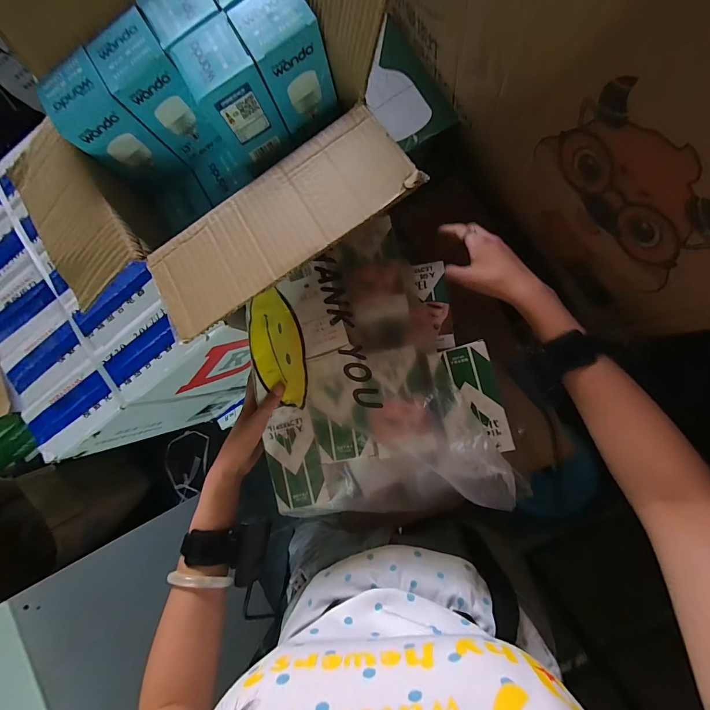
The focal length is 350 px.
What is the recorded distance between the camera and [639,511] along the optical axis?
30.9 cm

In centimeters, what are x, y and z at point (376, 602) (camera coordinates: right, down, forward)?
(2.0, 22.8, 32.0)

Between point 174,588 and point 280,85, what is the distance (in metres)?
0.557

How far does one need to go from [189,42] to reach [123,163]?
163 mm

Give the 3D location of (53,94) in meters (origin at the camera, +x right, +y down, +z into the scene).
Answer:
(-0.325, -0.281, 0.375)

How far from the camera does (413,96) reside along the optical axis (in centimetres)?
46.6

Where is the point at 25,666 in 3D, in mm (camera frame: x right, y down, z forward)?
(-727, 688, 767)

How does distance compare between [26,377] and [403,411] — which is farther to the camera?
[26,377]

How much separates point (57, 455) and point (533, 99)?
30.15 inches

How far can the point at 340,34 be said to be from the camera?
1.120 feet

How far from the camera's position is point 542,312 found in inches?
14.50

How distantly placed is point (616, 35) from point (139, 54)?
433mm

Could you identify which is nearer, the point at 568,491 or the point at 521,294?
the point at 521,294

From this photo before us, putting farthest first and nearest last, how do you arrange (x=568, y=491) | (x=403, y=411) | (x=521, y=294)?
(x=568, y=491), (x=403, y=411), (x=521, y=294)

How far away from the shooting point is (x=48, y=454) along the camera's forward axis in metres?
0.532

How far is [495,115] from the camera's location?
0.377 meters

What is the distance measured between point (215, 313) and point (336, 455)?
0.218 metres

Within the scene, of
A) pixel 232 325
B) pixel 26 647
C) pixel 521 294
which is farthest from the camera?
pixel 26 647

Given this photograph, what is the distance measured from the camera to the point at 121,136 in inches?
16.14

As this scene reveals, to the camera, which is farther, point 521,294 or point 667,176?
point 521,294

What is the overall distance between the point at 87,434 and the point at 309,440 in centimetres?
36.6

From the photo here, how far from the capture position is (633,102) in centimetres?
23.3

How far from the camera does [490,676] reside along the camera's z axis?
198 mm
